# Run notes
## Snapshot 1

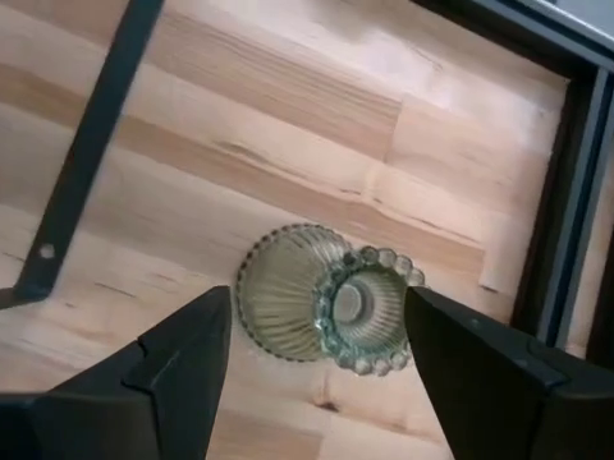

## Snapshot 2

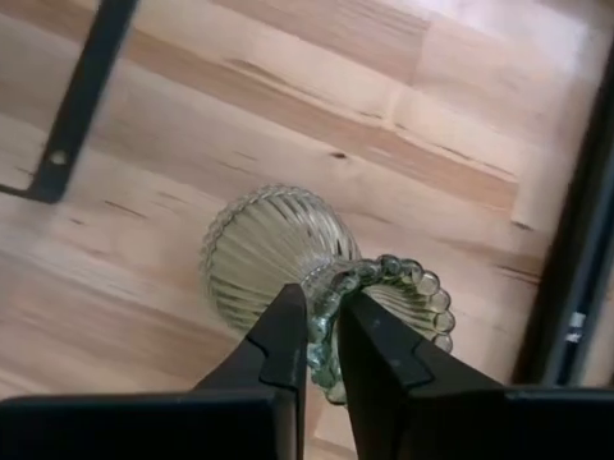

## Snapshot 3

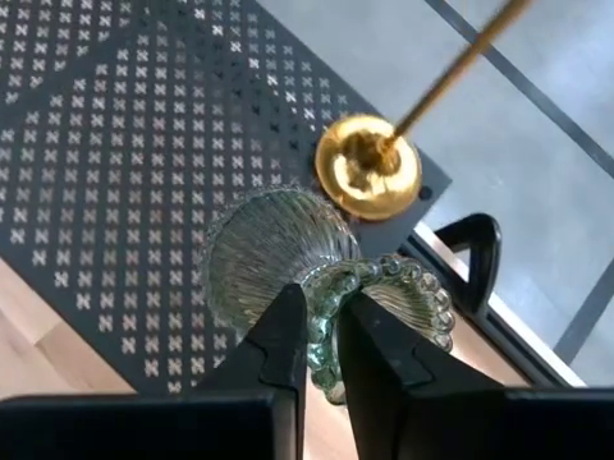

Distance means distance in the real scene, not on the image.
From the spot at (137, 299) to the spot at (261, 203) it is 97 mm.
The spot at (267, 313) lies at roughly 87 mm from the camera.
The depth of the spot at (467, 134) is 1518 mm.
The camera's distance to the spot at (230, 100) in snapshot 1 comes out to 211 mm.
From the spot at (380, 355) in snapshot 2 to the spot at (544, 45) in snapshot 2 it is 230 mm.
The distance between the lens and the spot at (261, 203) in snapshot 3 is 159 mm.
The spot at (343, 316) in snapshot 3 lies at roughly 89 mm from the camera.
